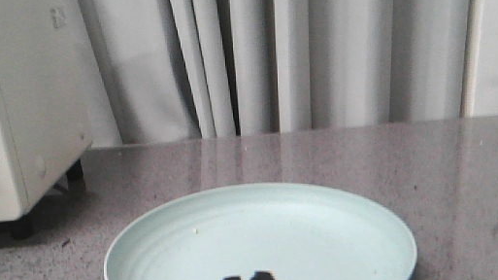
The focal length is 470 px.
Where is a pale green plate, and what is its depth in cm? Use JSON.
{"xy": [340, 256], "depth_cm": 33.2}
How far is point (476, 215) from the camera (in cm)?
38.6
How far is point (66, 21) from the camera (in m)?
0.50
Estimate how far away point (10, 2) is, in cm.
37.5
